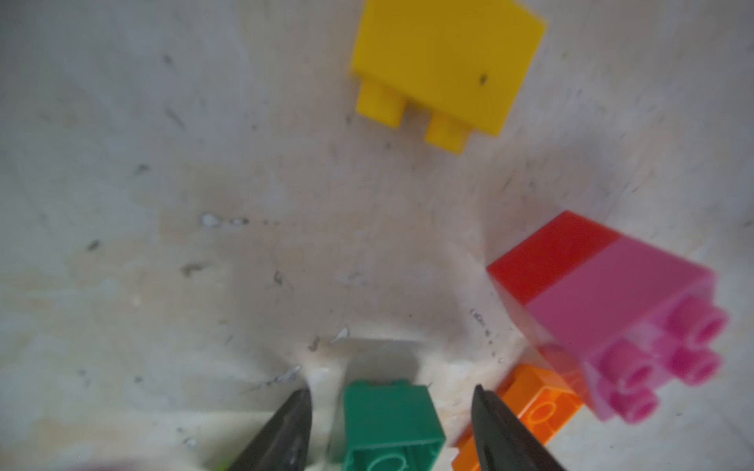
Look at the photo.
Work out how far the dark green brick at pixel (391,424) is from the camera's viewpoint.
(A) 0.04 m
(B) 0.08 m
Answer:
(B)
